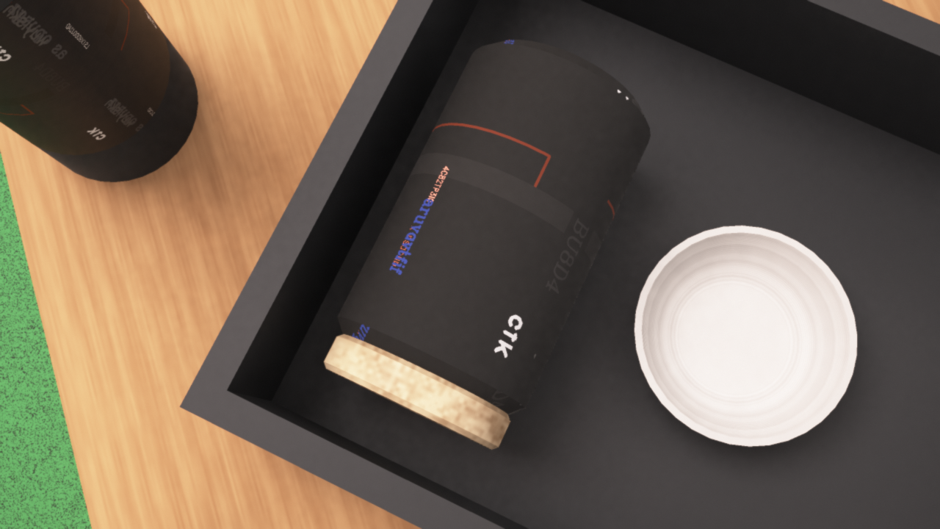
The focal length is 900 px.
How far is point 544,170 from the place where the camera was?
0.333m

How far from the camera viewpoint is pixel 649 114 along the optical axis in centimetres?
42.4

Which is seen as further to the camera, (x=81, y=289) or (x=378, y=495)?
(x=81, y=289)

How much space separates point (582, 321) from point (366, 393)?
0.333 ft

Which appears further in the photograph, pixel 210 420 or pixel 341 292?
pixel 341 292

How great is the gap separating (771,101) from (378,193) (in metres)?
0.190

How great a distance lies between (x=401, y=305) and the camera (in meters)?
0.326

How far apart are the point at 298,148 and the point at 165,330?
0.104 metres

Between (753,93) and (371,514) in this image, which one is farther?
(753,93)

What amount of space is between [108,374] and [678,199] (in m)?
0.271

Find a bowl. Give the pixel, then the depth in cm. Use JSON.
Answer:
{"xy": [745, 336], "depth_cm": 39.8}

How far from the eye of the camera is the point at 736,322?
15.72 inches

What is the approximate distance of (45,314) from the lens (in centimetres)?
41.1

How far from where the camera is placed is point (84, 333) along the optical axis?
1.341 feet

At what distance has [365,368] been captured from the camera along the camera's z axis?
32.6 cm

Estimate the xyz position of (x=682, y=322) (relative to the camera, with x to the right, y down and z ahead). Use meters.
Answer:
(0.095, 0.026, 0.400)

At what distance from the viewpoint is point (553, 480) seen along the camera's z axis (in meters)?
0.390

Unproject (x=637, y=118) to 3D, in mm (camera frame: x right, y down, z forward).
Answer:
(66, -57, 353)
